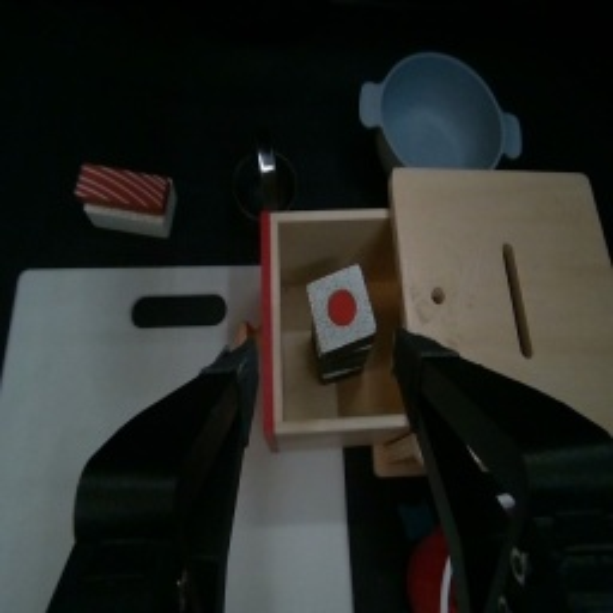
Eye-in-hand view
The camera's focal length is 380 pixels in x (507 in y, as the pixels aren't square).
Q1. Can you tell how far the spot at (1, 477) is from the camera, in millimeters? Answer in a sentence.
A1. In this image, the depth of the spot at (1, 477) is roughly 299 millimeters.

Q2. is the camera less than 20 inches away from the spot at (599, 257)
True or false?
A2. true

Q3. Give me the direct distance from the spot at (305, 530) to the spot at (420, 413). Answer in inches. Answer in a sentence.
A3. The direct distance between the spot at (305, 530) and the spot at (420, 413) works out to 8.5 inches.

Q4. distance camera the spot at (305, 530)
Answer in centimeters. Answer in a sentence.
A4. In this image, the depth of the spot at (305, 530) is roughly 30.5 centimeters.

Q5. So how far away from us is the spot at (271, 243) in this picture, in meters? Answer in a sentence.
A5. Along the camera's viewing axis, the spot at (271, 243) is 0.277 meters out.

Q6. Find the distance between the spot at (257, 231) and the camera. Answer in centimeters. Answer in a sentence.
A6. The distance from the camera to the spot at (257, 231) is 37.7 centimeters.

